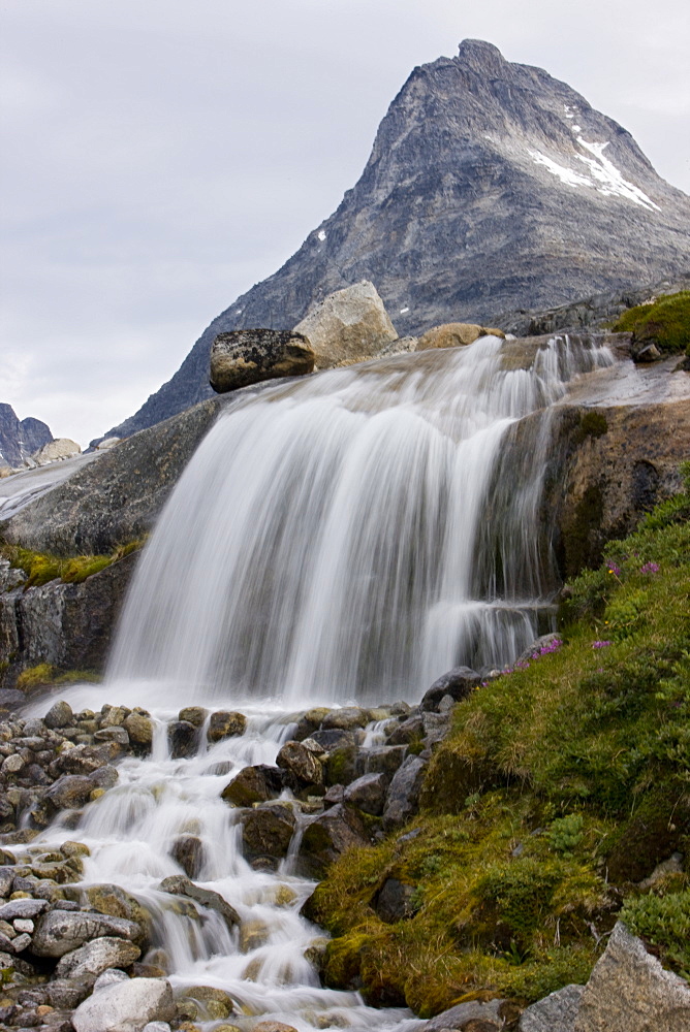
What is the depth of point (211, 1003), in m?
5.539
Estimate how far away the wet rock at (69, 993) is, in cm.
530.9
